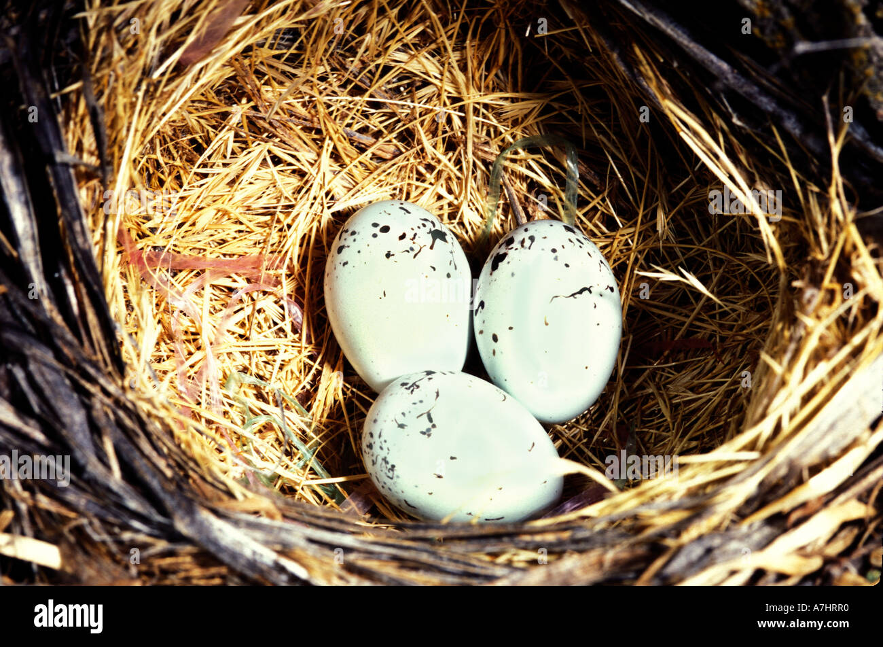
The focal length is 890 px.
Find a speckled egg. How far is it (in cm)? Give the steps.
Pixel: (547, 319)
Endpoints: (538, 220), (558, 422)
Size in pixels = √((558 - 538)² + (422 - 220)²) = 203 px
True size ≈ 1.9 cm
Depth = focal length × true size / size in pixels = 890 × 1.9 / 203 = 8.3 cm
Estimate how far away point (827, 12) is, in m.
0.069
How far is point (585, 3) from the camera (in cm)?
8.1
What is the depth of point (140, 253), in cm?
9.1
